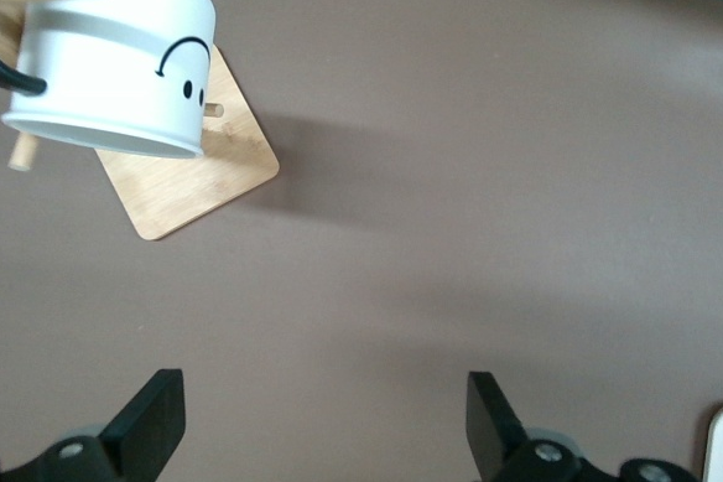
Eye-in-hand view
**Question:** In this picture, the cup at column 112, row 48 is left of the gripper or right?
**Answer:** left

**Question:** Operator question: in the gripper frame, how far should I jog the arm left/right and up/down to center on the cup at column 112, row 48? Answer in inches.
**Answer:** The sideways and vertical offset from the gripper's axis to the cup at column 112, row 48 is 3.9 in to the left and 5.2 in up.

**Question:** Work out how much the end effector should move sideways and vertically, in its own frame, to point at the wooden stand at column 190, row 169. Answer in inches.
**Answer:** It's 6.3 in to the left and 3.2 in up in the gripper's frame.

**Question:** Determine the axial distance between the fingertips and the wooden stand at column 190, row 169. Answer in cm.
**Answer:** 33.6 cm from the fingertips.

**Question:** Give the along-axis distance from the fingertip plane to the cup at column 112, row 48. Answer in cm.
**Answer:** 6.0 cm in the pointing direction.

